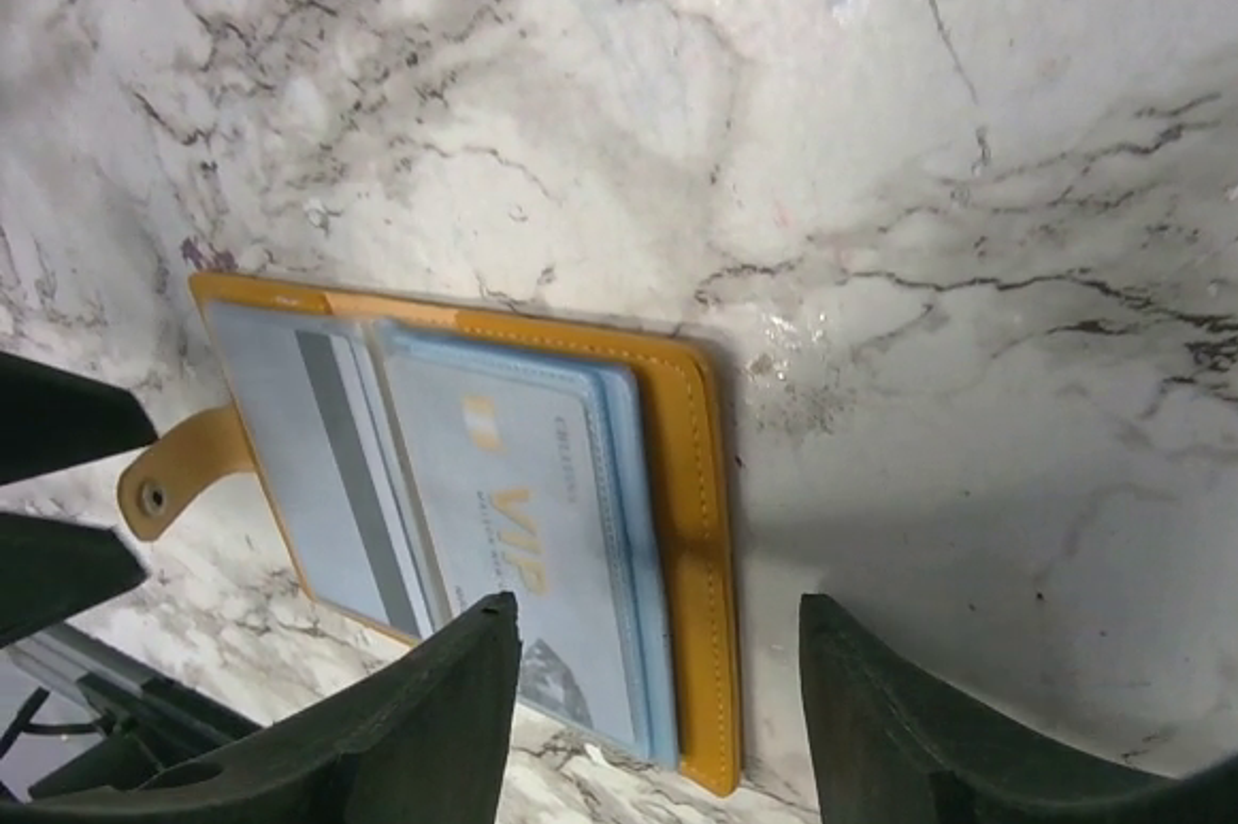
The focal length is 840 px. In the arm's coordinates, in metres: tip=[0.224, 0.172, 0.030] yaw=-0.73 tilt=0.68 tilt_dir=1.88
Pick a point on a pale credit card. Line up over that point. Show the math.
Pale credit card: at (533, 561)
Where the gripper would land: (696, 578)
Offset right in the image ≈ -0.039 m
Offset up in the image ≈ -0.008 m (as if seen from straight overhead; perspective puts the point's pixel above the landing spot)
Image right, in the arm's axes = (cos(yaw), sin(yaw)) = (cos(-0.73), sin(-0.73)) = (0.745, -0.667)
Image up, in the arm's axes = (-sin(yaw), cos(yaw)) = (0.667, 0.745)
Move = offset right · image right + offset up · image up = -0.039 · (0.745, -0.667) + (-0.008) · (0.667, 0.745) = (-0.034, 0.020) m
Target = tip + move = (0.224, 0.172) + (-0.034, 0.020) = (0.190, 0.192) m
Distance to move = √((-0.034)² + 0.020²) = 0.039 m
Lined up to begin with (within 0.02 m)? 0.039 ≥ 0.02, so no
